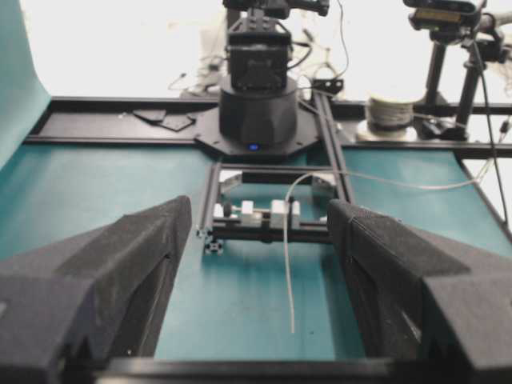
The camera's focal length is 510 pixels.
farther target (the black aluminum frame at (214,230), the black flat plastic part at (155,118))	The black flat plastic part.
